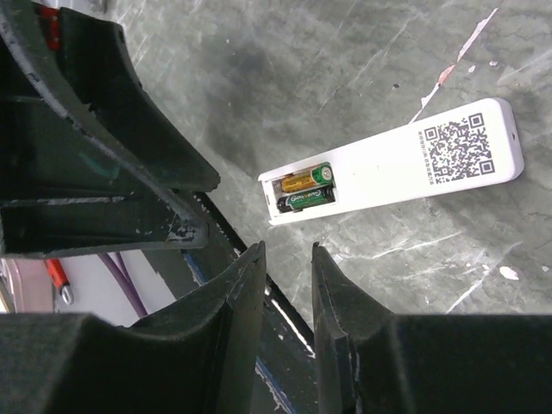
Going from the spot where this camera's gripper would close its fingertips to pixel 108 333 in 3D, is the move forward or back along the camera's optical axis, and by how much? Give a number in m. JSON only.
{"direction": "back", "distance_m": 0.111}

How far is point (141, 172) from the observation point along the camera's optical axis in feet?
0.535

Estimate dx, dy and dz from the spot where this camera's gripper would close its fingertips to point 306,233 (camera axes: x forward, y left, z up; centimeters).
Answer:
(10.6, -1.7, 0.0)

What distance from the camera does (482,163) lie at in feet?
0.489

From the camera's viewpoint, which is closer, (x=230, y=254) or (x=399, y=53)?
(x=399, y=53)

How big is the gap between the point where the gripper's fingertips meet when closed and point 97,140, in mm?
87

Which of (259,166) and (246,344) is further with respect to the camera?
(259,166)

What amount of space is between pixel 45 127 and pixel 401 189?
0.506 ft

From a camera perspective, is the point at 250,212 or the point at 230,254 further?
the point at 230,254

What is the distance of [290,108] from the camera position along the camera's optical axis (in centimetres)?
24.4

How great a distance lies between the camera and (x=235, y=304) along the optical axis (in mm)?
87

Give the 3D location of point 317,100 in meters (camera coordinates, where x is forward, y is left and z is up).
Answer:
(0.227, -0.026, 0.065)

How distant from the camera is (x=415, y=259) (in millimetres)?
202

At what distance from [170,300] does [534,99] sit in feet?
1.199

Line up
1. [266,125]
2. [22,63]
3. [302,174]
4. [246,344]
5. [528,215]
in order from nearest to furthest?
[246,344]
[22,63]
[528,215]
[302,174]
[266,125]

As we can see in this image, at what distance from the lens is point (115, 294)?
0.507 m

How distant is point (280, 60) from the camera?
0.242 m

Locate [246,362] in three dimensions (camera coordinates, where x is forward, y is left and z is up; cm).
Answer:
(10.2, 0.8, -4.2)

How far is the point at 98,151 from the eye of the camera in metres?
0.158

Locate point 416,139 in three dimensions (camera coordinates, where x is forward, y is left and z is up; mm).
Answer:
(167, -64, 31)

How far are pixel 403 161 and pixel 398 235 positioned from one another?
0.051 m

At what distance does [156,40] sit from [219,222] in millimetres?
172

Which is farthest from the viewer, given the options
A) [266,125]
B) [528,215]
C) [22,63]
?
[266,125]

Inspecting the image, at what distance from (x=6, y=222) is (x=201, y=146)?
0.184m

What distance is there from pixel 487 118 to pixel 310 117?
112mm

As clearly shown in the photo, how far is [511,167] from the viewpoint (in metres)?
0.142

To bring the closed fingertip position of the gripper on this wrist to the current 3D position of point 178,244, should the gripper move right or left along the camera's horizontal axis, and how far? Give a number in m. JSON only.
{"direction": "left", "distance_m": 0.050}
